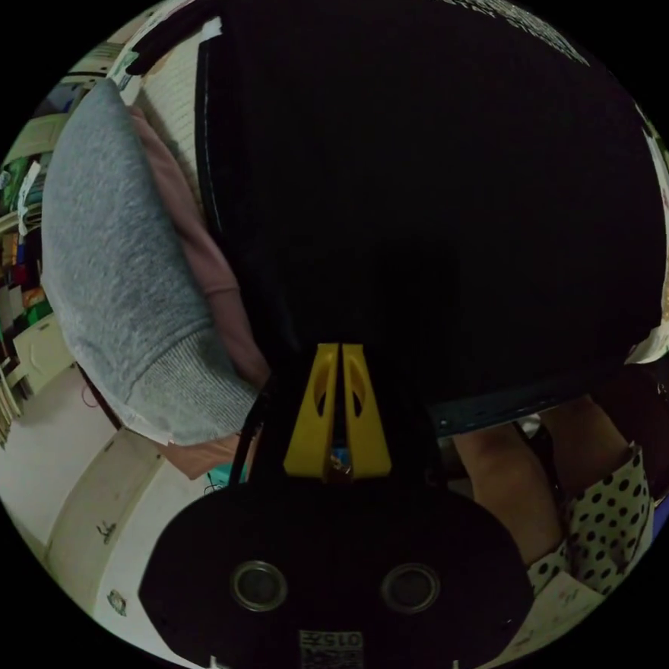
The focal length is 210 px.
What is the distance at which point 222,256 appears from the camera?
0.435ft

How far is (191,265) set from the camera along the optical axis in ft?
0.384

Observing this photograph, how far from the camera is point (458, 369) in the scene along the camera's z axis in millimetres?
159

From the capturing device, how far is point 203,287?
4.91 inches
